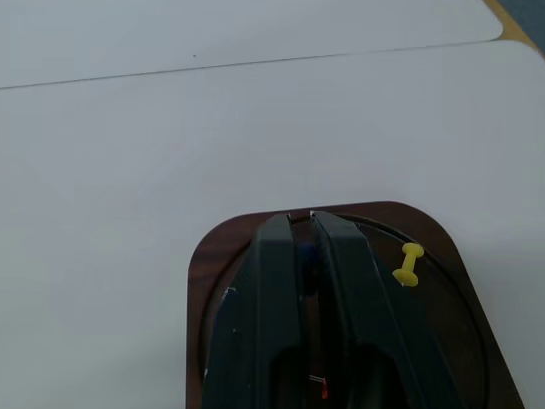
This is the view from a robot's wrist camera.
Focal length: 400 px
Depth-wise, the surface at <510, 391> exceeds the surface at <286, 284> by 2.1 in.
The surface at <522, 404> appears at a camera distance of 4.7 in.
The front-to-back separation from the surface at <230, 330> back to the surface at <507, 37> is 6.6 in.
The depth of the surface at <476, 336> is 5.1 in.
